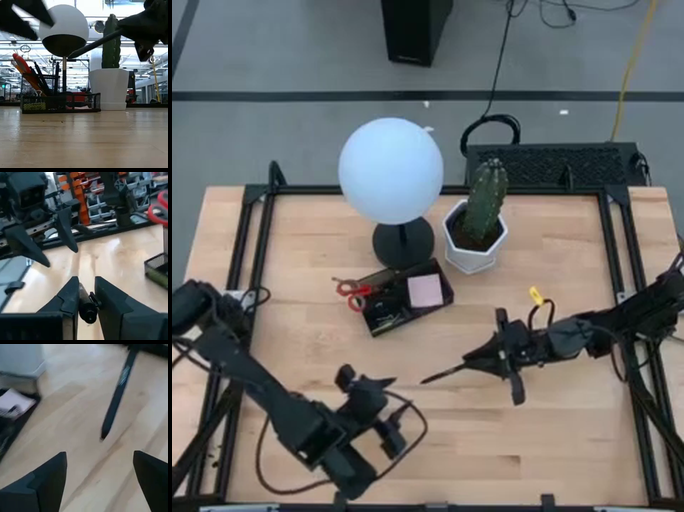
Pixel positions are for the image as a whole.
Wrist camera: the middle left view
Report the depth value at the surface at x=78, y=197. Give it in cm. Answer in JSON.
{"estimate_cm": 221.9}

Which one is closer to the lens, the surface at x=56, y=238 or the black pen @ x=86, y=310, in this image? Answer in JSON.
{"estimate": "black pen @ x=86, y=310"}

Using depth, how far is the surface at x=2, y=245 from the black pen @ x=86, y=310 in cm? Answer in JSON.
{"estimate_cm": 20.5}

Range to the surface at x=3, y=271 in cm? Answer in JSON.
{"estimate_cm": 260.5}

